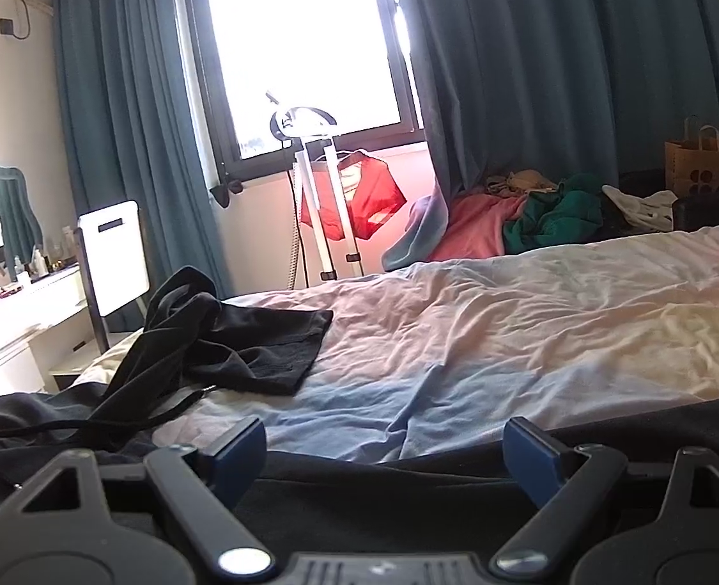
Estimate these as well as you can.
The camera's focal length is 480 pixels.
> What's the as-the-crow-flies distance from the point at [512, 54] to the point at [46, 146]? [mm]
Approximately 2160 mm.
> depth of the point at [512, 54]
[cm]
Approximately 160.0 cm.
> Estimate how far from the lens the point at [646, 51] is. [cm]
Approximately 149.1 cm.
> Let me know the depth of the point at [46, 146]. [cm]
Approximately 192.3 cm.
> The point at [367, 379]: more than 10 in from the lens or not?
Yes.
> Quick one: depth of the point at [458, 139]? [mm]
Approximately 1616 mm.
